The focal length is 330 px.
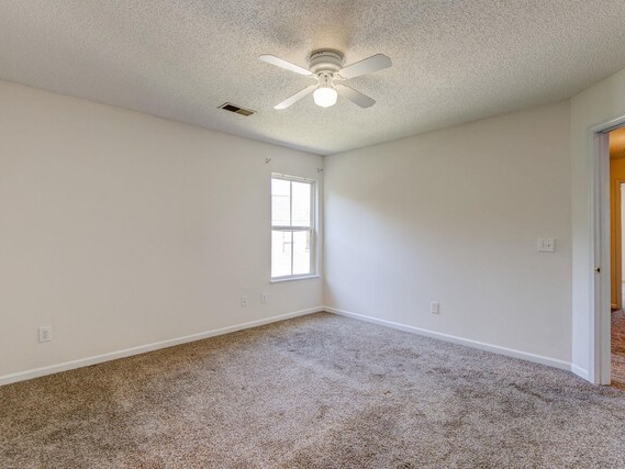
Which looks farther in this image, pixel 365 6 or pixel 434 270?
pixel 434 270

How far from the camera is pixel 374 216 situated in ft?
15.0

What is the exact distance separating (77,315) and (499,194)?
4.24 meters

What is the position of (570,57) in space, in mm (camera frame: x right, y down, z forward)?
(1781, -1218, 2246)

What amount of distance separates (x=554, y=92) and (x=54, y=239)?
4.52 metres

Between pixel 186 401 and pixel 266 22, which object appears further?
pixel 186 401

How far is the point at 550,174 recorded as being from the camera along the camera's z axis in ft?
10.0

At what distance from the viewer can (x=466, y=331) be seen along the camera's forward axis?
3635 millimetres

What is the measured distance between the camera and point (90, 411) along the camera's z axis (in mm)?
2340

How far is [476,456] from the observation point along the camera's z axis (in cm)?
180

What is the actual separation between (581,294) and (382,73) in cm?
251

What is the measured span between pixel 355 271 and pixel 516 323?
6.92ft

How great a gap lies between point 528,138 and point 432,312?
6.93 ft

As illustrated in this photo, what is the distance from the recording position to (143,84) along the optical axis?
280 centimetres

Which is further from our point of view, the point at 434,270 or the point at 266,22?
the point at 434,270

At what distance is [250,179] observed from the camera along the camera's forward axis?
14.4ft

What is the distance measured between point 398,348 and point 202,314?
2.25 meters

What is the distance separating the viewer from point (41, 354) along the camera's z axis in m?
2.94

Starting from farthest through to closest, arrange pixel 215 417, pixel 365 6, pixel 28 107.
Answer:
1. pixel 28 107
2. pixel 215 417
3. pixel 365 6

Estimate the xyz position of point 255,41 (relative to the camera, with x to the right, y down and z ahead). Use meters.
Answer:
(-0.36, -1.23, 2.14)

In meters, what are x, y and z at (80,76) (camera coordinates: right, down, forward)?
(-1.81, -1.24, 2.69)

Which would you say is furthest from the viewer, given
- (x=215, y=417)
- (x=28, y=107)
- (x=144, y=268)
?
(x=144, y=268)

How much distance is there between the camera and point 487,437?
6.45 feet
